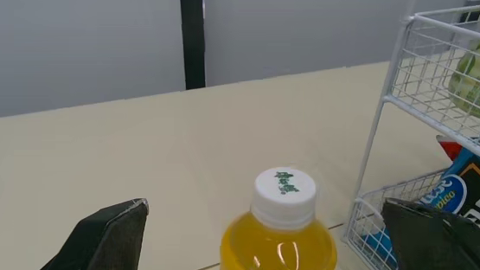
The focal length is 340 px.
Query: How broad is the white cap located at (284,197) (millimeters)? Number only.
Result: 29
